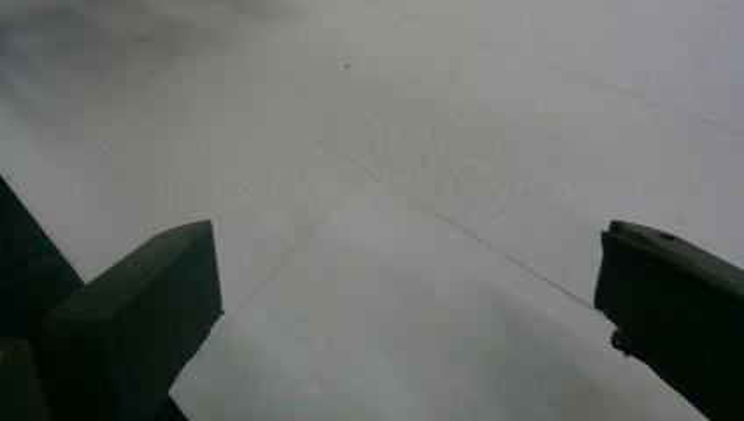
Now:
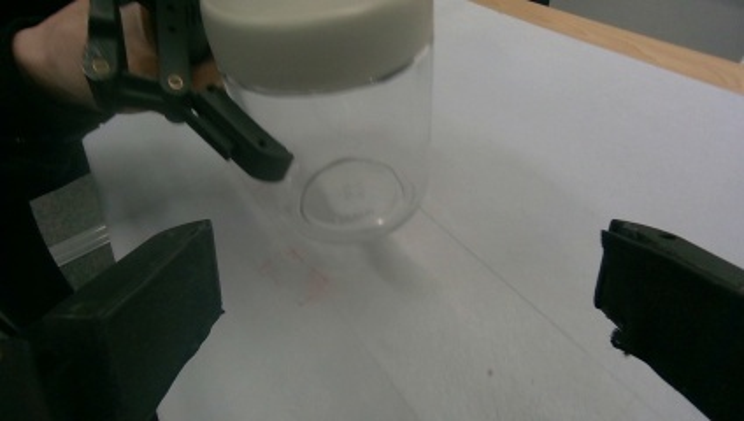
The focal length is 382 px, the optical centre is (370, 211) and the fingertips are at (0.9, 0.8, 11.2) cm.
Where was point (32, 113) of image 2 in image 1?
out of view
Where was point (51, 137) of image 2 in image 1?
out of view
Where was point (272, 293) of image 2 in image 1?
[124, 74]
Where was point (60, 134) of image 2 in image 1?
out of view
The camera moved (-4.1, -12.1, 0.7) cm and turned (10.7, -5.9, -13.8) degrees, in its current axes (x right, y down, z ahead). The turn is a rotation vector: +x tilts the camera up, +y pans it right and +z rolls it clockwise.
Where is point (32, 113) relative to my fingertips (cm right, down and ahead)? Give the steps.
Match in image 1: out of view, so can't triangulate
Depth ~ 22.5 cm
Right of the camera ~ -20.1 cm
Down from the camera ~ -5.9 cm
Offset = (right, down, depth) - fingertips = (-20.1, -5.9, 22.5) - (0.9, 0.8, 11.2) = (-21.0, -6.7, 11.3) cm
Would the fingertips close on that exact spot? no
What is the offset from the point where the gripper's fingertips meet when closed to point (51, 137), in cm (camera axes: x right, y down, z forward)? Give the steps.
Match in image 1: out of view, so can't triangulate
Depth ~ 24.3 cm
Right of the camera ~ -20.5 cm
Down from the camera ~ -4.8 cm
Offset = (right, down, depth) - fingertips = (-20.5, -4.8, 24.3) - (0.9, 0.8, 11.2) = (-21.4, -5.6, 13.1) cm
Would the fingertips close on that exact spot? no
